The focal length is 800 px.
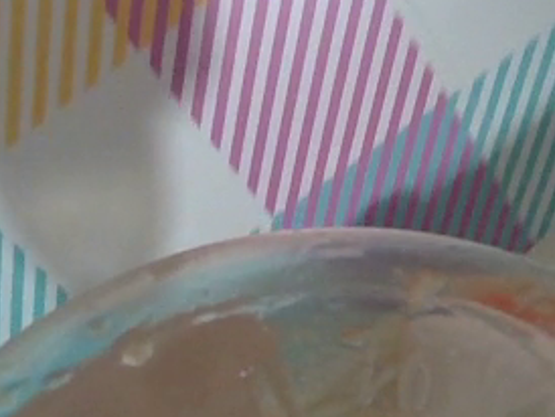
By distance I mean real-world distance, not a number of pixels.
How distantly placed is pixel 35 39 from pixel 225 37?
0.067m

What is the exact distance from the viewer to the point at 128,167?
31.6cm

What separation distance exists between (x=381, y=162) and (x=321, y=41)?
0.059 m

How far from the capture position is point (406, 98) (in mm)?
320

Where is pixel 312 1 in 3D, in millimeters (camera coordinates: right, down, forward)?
(14, -77, 298)

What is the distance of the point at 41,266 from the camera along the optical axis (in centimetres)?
32.9

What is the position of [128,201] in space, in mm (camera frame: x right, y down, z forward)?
(-59, -3, 322)

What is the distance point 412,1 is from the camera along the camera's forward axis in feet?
0.996

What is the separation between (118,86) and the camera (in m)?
0.301

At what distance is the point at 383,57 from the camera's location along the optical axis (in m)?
0.312

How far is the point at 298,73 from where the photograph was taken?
0.310m

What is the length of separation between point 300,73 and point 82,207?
10.1cm

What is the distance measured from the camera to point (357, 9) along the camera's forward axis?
30.2cm

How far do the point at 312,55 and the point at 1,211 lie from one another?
135mm

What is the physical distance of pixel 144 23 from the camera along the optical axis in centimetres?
29.2

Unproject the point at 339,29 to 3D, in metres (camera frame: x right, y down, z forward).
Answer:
(0.024, -0.068, 0.304)
